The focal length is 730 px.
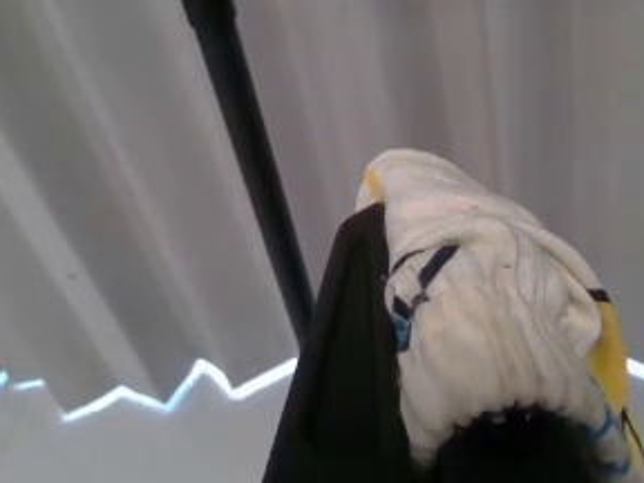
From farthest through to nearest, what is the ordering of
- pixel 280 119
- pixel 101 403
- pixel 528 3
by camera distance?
pixel 101 403
pixel 280 119
pixel 528 3

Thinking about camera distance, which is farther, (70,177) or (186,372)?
(186,372)

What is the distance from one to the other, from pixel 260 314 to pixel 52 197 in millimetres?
428

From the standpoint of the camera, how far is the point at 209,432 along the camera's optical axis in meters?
1.44

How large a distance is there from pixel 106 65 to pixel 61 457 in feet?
2.74

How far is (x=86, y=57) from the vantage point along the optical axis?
101.6 centimetres

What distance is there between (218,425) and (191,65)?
29.28 inches

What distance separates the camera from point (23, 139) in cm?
112.4

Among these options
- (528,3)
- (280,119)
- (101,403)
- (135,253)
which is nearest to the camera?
(528,3)

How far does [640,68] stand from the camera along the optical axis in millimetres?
955

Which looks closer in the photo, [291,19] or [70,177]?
[291,19]

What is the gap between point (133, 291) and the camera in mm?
1356

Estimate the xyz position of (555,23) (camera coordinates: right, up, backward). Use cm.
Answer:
(29.3, 27.5, -92.2)

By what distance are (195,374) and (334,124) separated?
697mm

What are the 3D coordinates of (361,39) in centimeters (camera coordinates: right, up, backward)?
(4.9, 26.4, -96.2)

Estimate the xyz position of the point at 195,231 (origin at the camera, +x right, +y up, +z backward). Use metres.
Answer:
(-0.216, 0.015, -1.240)

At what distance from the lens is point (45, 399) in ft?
5.14

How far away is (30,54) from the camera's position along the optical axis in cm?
102.9

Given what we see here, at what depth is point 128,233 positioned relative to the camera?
1.27 m

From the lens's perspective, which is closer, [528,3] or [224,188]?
[528,3]

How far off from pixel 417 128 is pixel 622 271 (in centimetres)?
44.9

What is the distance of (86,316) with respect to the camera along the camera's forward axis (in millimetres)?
1395

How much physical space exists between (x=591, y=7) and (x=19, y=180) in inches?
34.85
